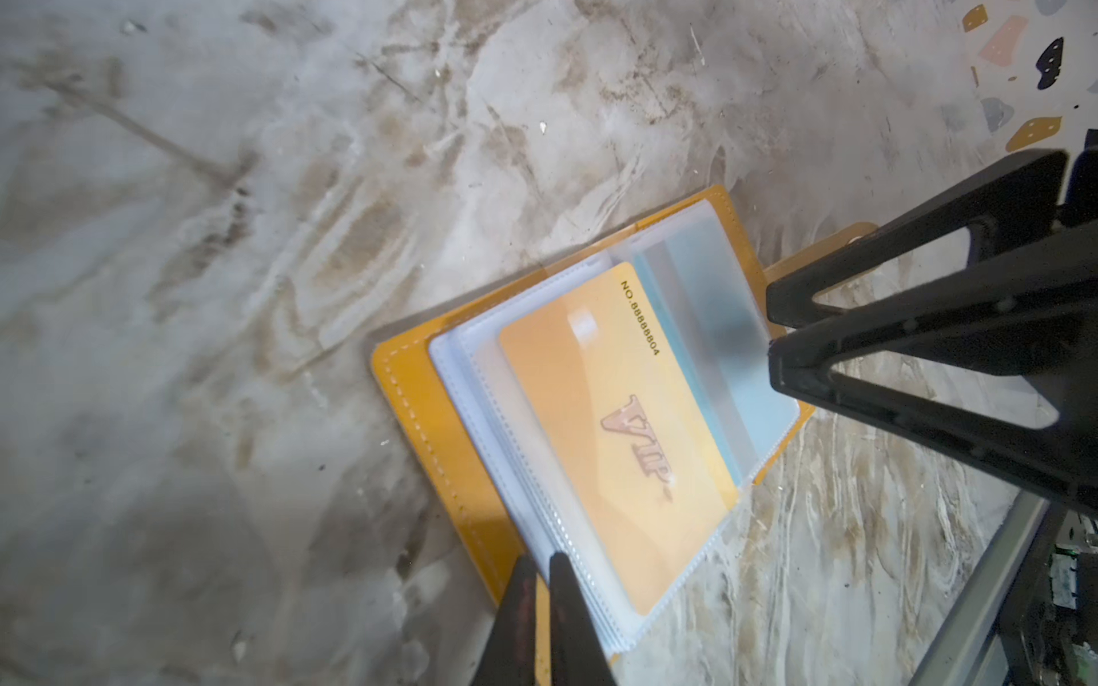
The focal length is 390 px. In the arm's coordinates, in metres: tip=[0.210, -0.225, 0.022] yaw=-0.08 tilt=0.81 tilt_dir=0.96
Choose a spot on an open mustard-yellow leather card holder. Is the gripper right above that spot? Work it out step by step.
Open mustard-yellow leather card holder: pixel (416, 416)
Spot straight below the gripper: (513, 569)
Gap right in the picture ≈ -0.029 m
Gap up in the picture ≈ 0.038 m
Picture right, in the arm's axes = (cos(yaw), sin(yaw)) = (cos(-0.08), sin(-0.08)) = (0.997, -0.080)
Picture up, in the arm's axes = (-sin(yaw), cos(yaw)) = (0.080, 0.997)
Move = gap right · picture right + gap up · picture up = -0.029 · (0.997, -0.080) + 0.038 · (0.080, 0.997) = (-0.026, 0.040) m
New position = tip + move = (0.210, -0.225) + (-0.026, 0.040) = (0.184, -0.185) m
Length of the move = √((-0.026)² + 0.040²) = 0.048 m
Lined up (within 0.02 m)? 0.048 ≥ 0.02, so no
